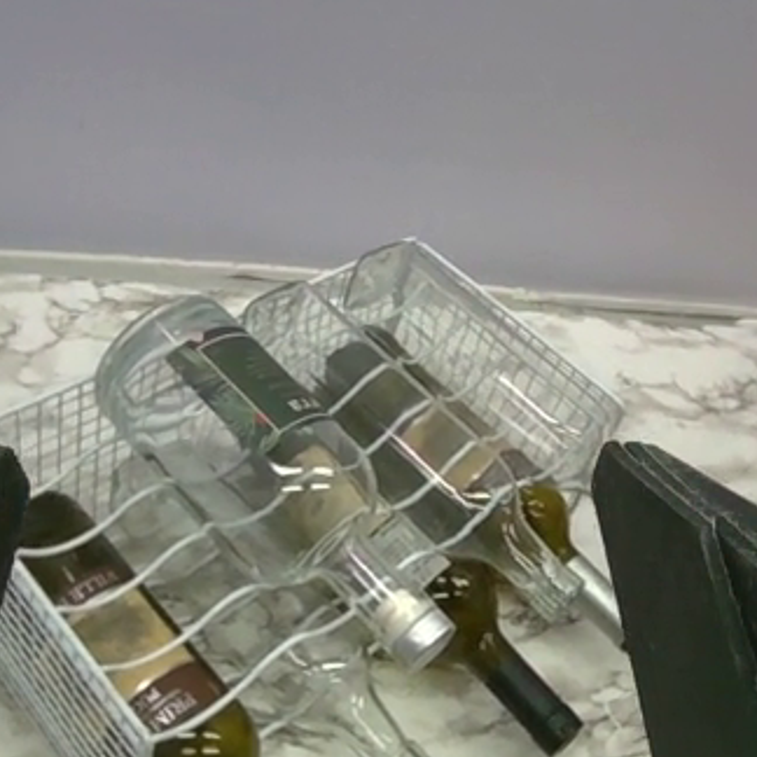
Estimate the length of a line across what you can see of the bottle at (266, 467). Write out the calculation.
Physical size: about 23.5 cm
Endpoints: (131, 327), (441, 649)
Size in pixels = sqrt((441 - 131)^2 + (649 - 327)^2) = 447 px
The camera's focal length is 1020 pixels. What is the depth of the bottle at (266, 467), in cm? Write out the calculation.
Depth = focal length * physical size / size in pixels = 1020 * 23.5 / 447 = 53.6 cm
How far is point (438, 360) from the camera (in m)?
0.749
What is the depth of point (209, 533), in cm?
54.5
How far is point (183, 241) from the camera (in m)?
0.897
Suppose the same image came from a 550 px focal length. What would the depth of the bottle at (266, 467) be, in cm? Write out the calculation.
Depth = focal length * physical size / size in pixels = 550 * 23.5 / 447 = 28.9 cm
